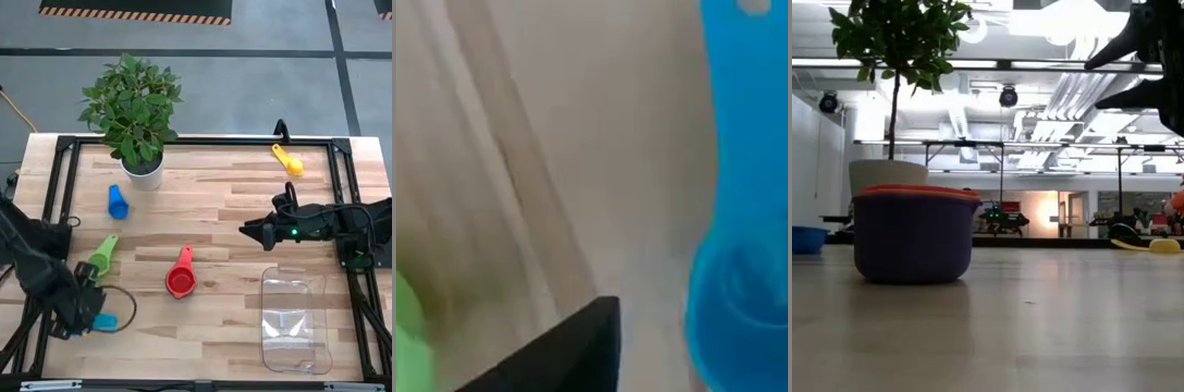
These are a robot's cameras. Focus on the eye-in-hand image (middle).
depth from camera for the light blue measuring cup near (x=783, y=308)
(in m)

0.162 metres

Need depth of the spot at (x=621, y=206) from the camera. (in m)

0.194 metres

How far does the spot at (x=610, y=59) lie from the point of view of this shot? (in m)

0.185 metres

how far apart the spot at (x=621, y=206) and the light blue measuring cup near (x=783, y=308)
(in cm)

6.6 centimetres

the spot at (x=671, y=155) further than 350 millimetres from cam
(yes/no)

no

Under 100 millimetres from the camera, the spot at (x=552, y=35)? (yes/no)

no

